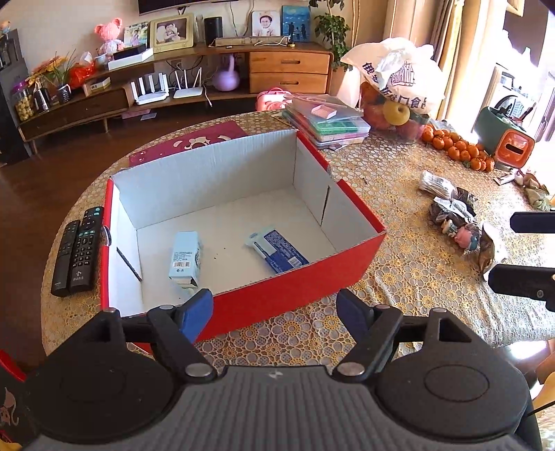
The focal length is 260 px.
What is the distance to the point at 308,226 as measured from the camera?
38.6 centimetres

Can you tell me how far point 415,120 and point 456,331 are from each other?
0.622 meters

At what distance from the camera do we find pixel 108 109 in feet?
4.617

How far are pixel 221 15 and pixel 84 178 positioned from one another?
1427mm

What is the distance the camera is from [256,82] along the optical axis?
145.9cm

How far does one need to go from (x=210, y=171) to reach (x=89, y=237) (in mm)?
228

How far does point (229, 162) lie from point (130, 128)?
5.658 feet

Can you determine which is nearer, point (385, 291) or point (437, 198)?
point (385, 291)

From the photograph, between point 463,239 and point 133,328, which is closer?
point 133,328

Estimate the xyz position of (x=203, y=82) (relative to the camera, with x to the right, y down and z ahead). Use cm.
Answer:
(-50.6, -105.9, 158.1)

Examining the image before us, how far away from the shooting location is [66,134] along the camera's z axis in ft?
5.325

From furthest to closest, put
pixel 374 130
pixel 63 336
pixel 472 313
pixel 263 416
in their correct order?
pixel 374 130
pixel 472 313
pixel 63 336
pixel 263 416

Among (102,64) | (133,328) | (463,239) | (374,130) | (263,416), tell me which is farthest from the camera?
(102,64)

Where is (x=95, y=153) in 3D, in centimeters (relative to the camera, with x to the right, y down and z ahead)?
(-122.9, -53.1, 141.8)

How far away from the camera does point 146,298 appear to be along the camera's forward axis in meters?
0.303

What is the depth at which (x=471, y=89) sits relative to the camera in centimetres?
115.9

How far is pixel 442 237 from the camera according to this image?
381mm

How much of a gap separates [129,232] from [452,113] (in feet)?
6.273

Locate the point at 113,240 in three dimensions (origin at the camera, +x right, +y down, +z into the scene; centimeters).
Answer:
(-18.1, 1.1, 25.2)

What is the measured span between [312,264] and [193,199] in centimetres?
23.9

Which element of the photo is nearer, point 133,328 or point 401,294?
point 133,328

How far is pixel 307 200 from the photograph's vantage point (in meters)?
0.404

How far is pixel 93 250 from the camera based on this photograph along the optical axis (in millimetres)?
330
